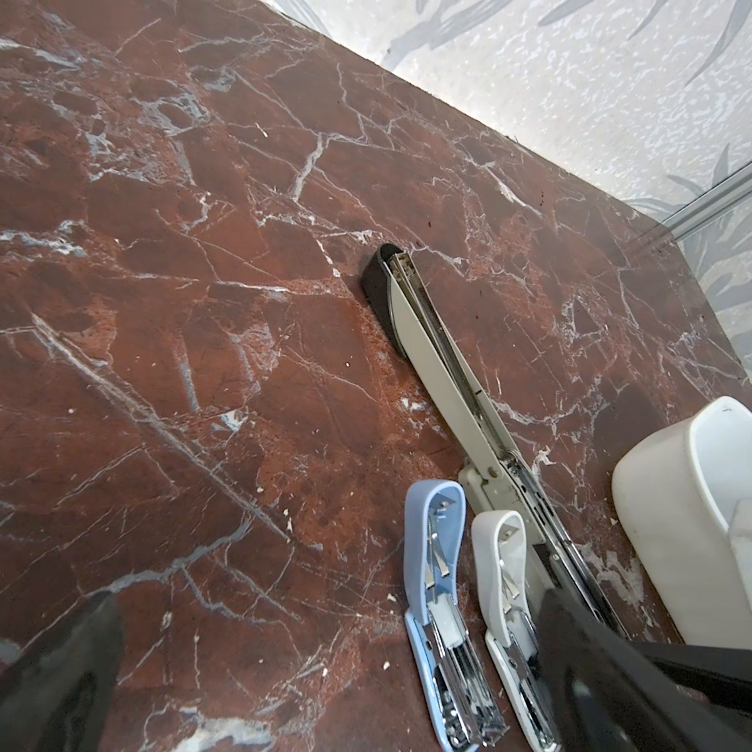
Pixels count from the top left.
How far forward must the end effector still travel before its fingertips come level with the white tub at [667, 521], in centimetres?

14.2cm.

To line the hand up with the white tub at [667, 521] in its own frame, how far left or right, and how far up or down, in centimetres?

22.3cm to the right / 11.6cm down.

